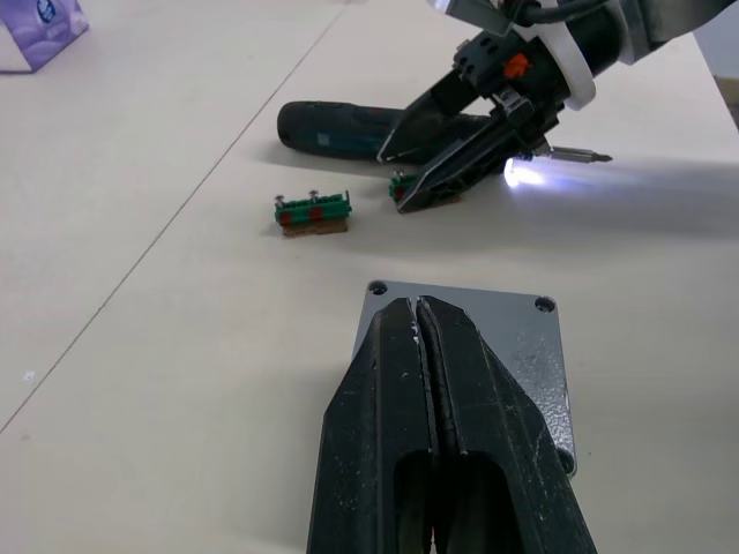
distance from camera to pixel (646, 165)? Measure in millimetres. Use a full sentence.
Looking through the camera, pixel (646, 165) is about 341 millimetres away.

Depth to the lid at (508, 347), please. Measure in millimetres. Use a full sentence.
The camera is separated from the lid at (508, 347) by 159 millimetres.

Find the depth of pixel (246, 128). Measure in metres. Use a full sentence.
Pixel (246, 128) sits 0.395 metres from the camera.

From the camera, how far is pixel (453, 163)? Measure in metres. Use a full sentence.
Measured from the camera, pixel (453, 163) is 0.285 metres away.

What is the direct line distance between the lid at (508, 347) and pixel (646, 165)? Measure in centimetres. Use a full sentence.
The direct distance between the lid at (508, 347) and pixel (646, 165) works out to 26.5 centimetres.

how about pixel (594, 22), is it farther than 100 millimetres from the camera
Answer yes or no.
yes

